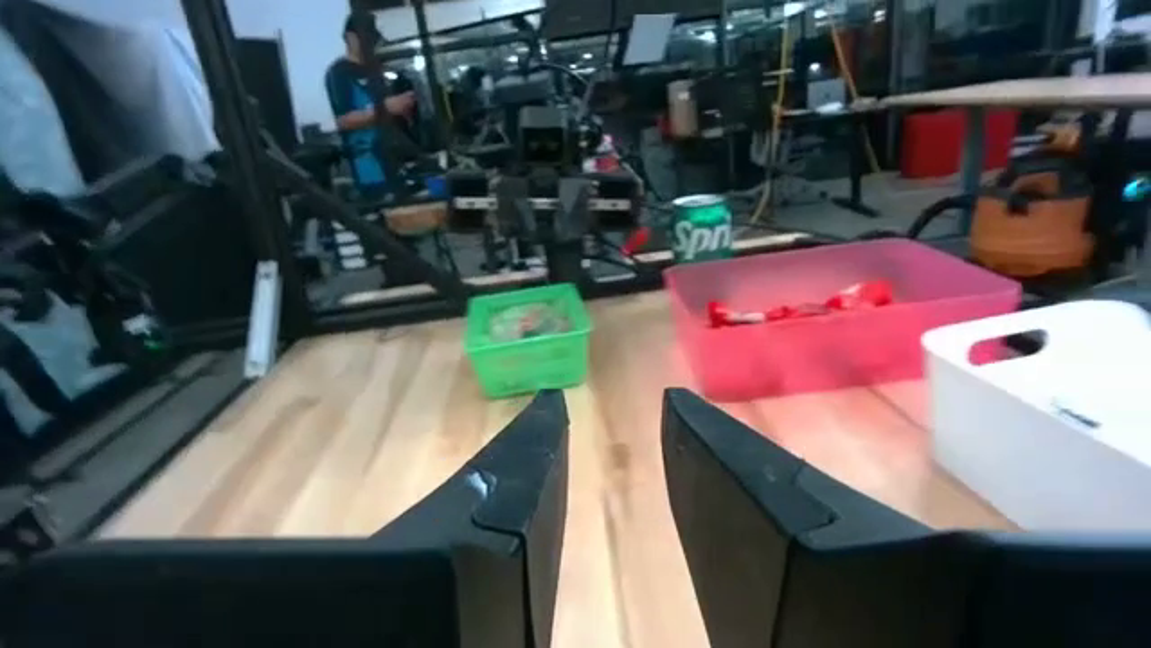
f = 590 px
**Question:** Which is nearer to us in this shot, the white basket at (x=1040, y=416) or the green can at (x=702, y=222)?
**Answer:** The white basket

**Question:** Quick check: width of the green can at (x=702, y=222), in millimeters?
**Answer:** 63 mm

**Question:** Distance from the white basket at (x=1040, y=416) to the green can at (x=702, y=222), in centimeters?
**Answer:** 39.1 cm

